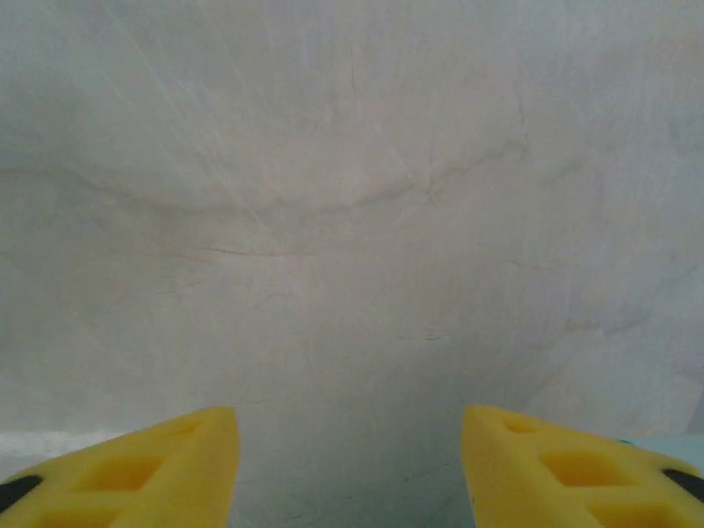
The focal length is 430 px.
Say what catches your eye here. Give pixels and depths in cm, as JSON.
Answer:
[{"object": "beige counter", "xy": [352, 198], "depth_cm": 16.1}]

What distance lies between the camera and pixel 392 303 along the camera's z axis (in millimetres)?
187

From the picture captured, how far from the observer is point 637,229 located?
319 millimetres

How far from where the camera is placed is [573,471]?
71 millimetres

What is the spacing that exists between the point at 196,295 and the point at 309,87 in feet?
0.249

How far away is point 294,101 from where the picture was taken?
0.453 feet

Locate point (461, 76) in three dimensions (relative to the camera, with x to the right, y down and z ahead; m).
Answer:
(0.048, -0.078, 0.177)

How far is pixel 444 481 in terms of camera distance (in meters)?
0.250

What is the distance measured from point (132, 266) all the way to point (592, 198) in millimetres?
262

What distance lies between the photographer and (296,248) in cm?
15.2

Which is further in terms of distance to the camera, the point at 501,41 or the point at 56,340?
the point at 501,41

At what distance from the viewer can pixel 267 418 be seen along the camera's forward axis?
0.164 metres

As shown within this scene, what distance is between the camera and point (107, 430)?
0.130m

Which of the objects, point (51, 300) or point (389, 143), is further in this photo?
point (389, 143)

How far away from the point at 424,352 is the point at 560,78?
0.154m

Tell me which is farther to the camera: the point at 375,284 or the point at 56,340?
the point at 375,284

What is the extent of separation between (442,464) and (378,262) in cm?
14.0

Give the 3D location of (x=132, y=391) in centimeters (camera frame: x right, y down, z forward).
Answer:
(-6.5, 3.8, 13.1)
